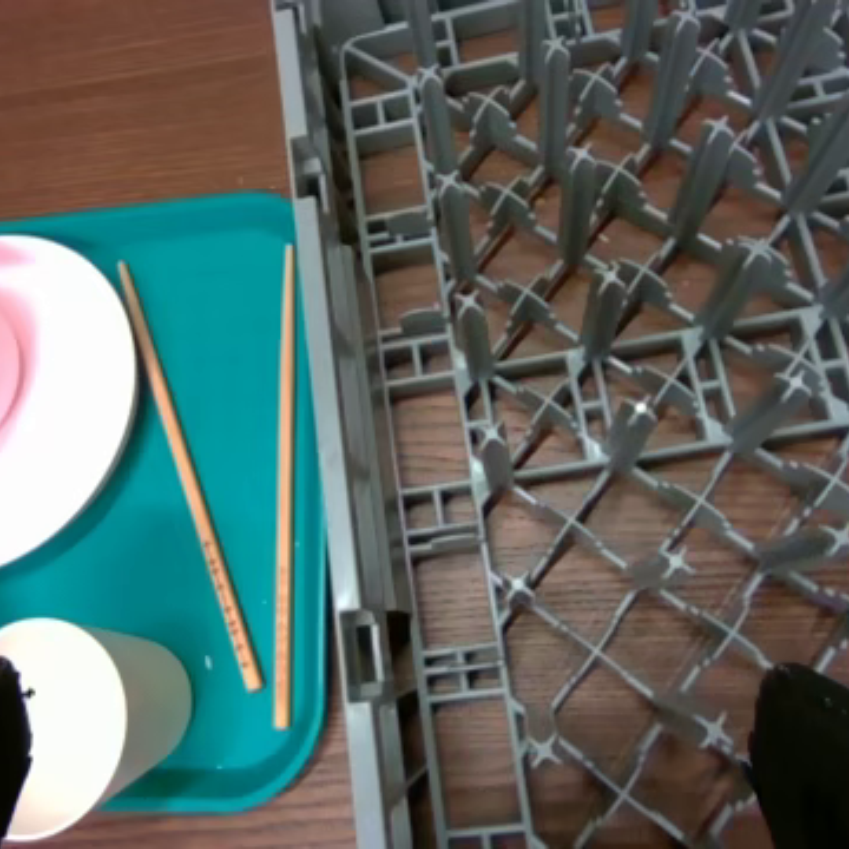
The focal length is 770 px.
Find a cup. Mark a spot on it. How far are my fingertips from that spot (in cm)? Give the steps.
Where the fingertips would meet: at (385, 701), depth ≈ 9.5 cm
Cup: at (76, 694), depth ≈ 27.6 cm
Ahead = object depth - fingertip depth = 27.6 - 9.5 = 18.1 cm
Right of the fingertips ≈ -11.2 cm
Down from the fingertips ≈ 6.4 cm
Total distance = √(ahead² + right² + down²) = √(18.1² + (-11.2)² + 6.4²) = 22.2 cm
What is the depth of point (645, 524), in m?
0.337
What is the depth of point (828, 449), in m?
0.326
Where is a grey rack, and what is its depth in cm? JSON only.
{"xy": [701, 354], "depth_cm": 34.8}
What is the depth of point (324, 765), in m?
0.338
